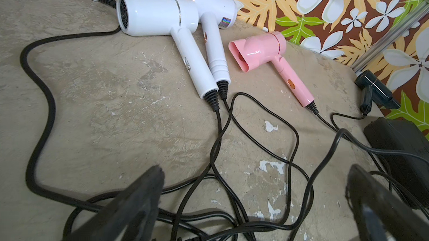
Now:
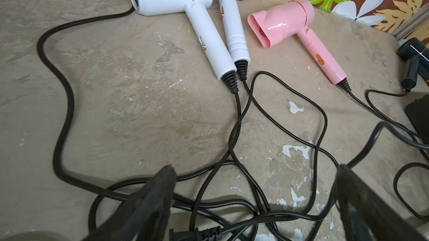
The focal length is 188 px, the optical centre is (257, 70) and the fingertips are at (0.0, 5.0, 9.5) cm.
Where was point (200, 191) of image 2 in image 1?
[181, 204]
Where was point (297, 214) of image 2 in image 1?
[275, 225]
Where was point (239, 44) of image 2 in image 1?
[221, 66]
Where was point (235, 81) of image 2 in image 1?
[216, 100]
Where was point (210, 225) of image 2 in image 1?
[191, 236]
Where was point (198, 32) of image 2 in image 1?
[183, 53]
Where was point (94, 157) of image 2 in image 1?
[72, 170]
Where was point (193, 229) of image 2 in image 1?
[175, 239]
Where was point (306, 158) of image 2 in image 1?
[281, 173]
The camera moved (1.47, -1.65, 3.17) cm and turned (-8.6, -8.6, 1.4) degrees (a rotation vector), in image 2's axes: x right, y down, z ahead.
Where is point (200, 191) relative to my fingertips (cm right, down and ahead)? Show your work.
In image 1: (181, 204)
Lens distortion: small
With the camera's turn undone = (181, 204) rotated by (8.6, 8.6, -1.4) degrees = (220, 162)
Parallax in y = 162 - 191 = -29 px
Pixels from centre = 162 - 70 = 92 px
Depth = (focal length * move down - pixels from centre * move ahead) / parallax = (188 * (-1.65) - 92 * 3.17) / (-29) = (-310.2 - 291.64) / (-29) = -601.84 / (-29) = 20.8 cm
Right of the camera ~ -6.4 cm
Down from the camera ~ 12.6 cm
From the fingertips = (right, down, depth) - fingertips = (-6.4, 12.6, 20.8) - (0.0, 5.0, 9.5) = (-6.4, 7.6, 11.3) cm
Would the fingertips close on that exact spot? no
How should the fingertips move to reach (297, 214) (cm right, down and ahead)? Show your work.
In image 1: (275, 225)
Lens distortion: small
With the camera's turn undone = (275, 225) rotated by (8.6, 8.6, -1.4) degrees = (304, 185)
Parallax in y = 185 - 214 = -29 px
Pixels from centre = 185 - 70 = 115 px
Depth = (focal length * move down - pixels from centre * move ahead) / parallax = (188 * (-1.65) - 115 * 3.17) / (-29) = (-310.2 - 364.55) / (-29) = -674.75 / (-29) = 23.3 cm
Right of the camera ~ 5.0 cm
Down from the camera ~ 16.8 cm
From the fingertips = (right, down, depth) - fingertips = (5.0, 16.8, 23.3) - (0.0, 5.0, 9.5) = (5.0, 11.8, 13.8) cm
Would the fingertips close on that exact spot? no
